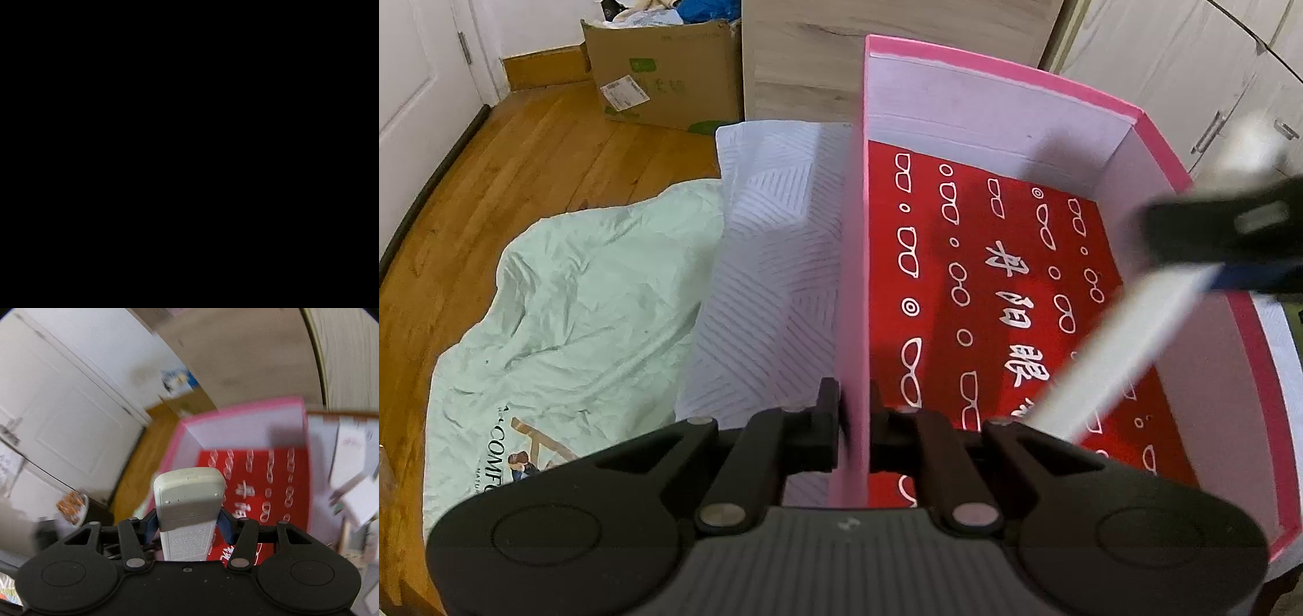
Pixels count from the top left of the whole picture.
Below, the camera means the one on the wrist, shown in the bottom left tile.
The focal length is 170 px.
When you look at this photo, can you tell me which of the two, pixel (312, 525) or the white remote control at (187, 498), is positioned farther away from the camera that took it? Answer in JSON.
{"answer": "pixel (312, 525)"}
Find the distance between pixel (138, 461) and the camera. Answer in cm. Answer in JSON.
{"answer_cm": 132.0}
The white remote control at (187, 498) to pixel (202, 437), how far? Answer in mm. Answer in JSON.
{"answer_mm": 228}
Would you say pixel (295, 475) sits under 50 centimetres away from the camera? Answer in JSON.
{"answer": true}
